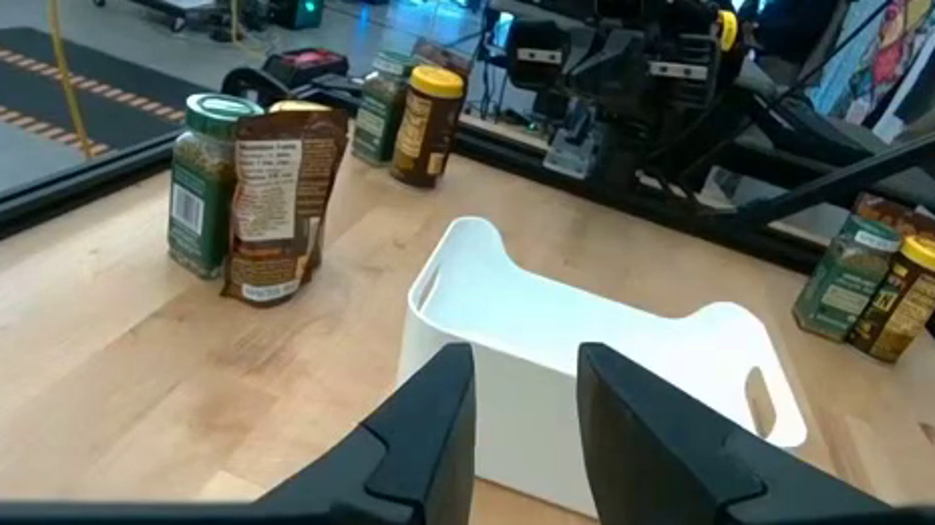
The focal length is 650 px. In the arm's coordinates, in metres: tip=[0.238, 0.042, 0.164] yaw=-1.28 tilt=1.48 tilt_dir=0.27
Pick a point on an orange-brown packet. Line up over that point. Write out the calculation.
Orange-brown packet: pixel (284, 206)
Spot straight below the gripper: below the image
Error right in the image ≈ -0.097 m
Error up in the image ≈ 0.275 m
Image right, in the arm's axes = (cos(yaw), sin(yaw)) = (cos(-1.28), sin(-1.28)) = (0.287, -0.958)
Image up, in the arm's axes = (-sin(yaw), cos(yaw)) = (0.958, 0.287)
Move = error right × image right + error up × image up = -0.097 × (0.287, -0.958) + 0.275 × (0.958, 0.287) = (0.236, 0.172) m
New position = tip + move = (0.238, 0.042) + (0.236, 0.172) = (0.474, 0.214) m
Distance to move = √(0.236² + 0.172²) = 0.292 m
Lined up before moving (within 0.02 m)? 0.292 ≥ 0.02, so no
